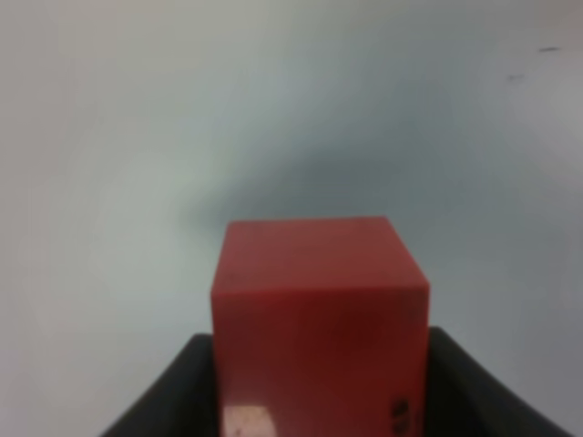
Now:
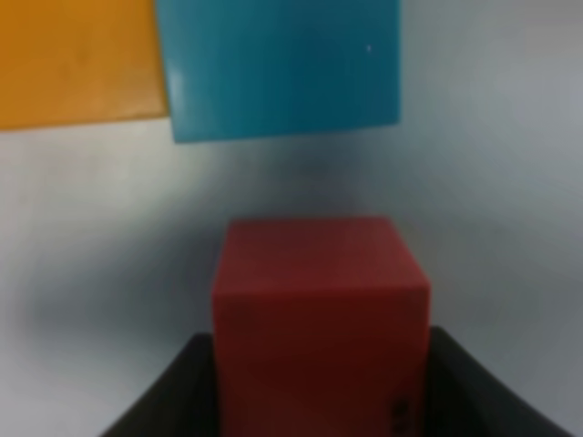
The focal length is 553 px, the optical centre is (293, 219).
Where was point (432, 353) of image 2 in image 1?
on the gripper
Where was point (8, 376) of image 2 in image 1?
out of view
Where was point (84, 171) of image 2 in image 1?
out of view
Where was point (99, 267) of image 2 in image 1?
out of view
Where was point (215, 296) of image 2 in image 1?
on the gripper
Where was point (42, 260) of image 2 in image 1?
out of view
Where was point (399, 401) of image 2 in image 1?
moved
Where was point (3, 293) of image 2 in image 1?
out of view
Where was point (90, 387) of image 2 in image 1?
out of view
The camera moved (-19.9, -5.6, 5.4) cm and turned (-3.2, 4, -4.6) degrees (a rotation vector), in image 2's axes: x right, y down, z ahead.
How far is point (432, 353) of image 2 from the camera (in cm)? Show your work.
Match in image 1: it moves with the camera, so can't triangulate
Estimated depth ≈ 11.1 cm
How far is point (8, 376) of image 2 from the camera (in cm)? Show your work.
Match in image 1: out of view, so can't triangulate
Estimated depth ≈ 14.2 cm
